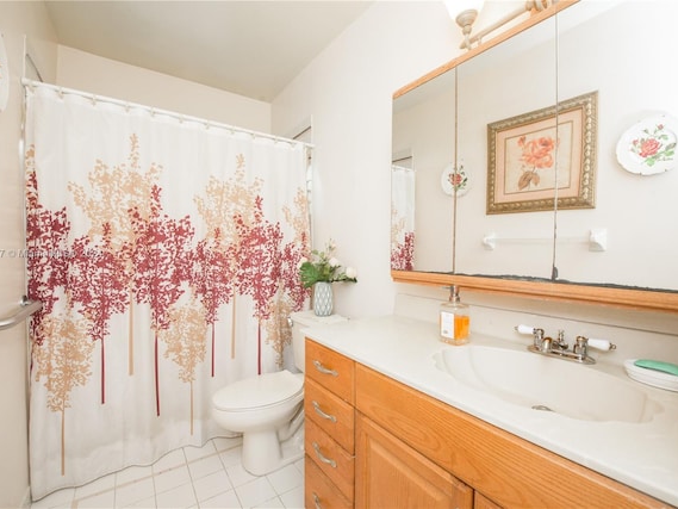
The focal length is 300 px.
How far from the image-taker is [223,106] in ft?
8.16

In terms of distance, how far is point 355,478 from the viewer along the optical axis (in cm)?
94

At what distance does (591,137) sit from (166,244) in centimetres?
183

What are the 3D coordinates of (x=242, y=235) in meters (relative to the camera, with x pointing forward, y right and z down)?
(1.81, -0.60, -0.12)

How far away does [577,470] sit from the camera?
492 millimetres

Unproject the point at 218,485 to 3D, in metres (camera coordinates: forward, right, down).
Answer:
(1.43, -0.59, 1.13)

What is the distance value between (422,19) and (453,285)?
3.92ft

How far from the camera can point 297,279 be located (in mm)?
2028

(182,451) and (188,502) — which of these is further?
(182,451)

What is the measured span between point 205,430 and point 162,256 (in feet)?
3.48

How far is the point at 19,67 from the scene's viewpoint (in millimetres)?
1219

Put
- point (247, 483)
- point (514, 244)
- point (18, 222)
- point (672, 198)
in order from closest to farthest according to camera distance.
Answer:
point (672, 198) < point (514, 244) < point (18, 222) < point (247, 483)

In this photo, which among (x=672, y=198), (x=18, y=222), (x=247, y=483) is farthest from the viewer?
(x=247, y=483)

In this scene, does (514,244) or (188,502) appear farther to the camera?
(188,502)

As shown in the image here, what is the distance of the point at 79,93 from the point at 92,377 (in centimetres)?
137

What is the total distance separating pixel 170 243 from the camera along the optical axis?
160cm

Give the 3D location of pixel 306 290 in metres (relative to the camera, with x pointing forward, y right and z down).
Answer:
(2.08, -0.23, 0.25)

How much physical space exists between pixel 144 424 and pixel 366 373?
4.63 ft

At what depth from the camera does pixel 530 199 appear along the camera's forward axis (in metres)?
0.97

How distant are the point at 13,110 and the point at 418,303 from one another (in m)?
1.90

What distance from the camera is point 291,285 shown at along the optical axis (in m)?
2.01

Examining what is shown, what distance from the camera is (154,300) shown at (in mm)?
1554

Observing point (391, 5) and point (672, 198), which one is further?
point (391, 5)
